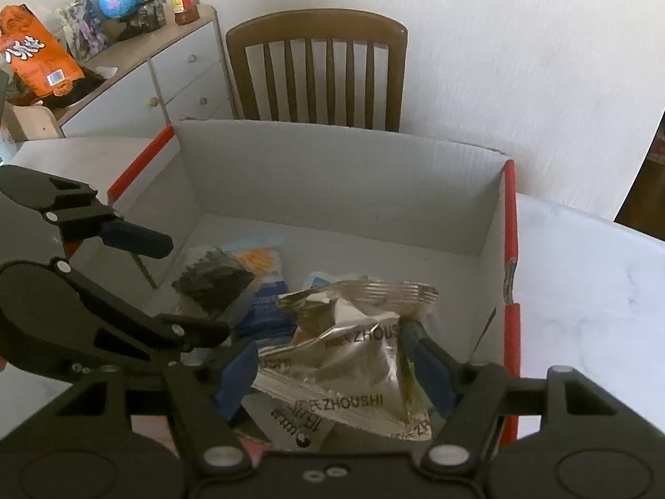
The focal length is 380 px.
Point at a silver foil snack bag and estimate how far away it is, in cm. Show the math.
Position in the image: (344, 368)
Opposite edges: (342, 423), (349, 281)
Size in pixels = √((349 - 342)² + (423 - 281)²) = 142 px
True size ≈ 7.1 cm
Distance = focal length × true size / size in pixels = 380 × 7.1 / 142 = 19.0 cm
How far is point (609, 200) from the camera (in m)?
0.993
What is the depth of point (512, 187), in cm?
22.4
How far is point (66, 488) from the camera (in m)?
0.039
